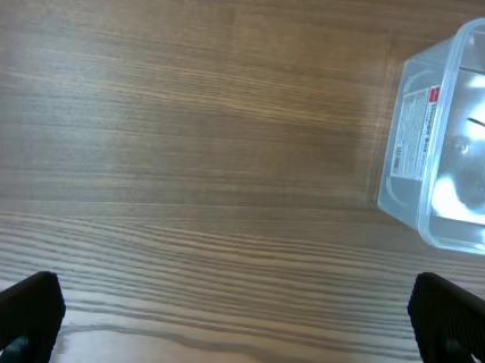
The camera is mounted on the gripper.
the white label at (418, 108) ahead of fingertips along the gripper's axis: 9.8 in
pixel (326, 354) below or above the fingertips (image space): below
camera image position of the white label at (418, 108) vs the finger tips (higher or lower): higher
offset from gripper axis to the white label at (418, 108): right by 6.4 in; down by 1.3 in
